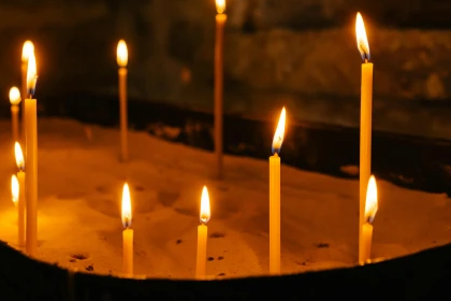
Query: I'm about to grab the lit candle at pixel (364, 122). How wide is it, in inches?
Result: 0.3 inches
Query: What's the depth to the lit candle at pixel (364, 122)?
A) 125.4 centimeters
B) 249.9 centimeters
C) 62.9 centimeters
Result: C) 62.9 centimeters
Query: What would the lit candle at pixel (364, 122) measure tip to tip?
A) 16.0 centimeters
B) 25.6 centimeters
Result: A) 16.0 centimeters
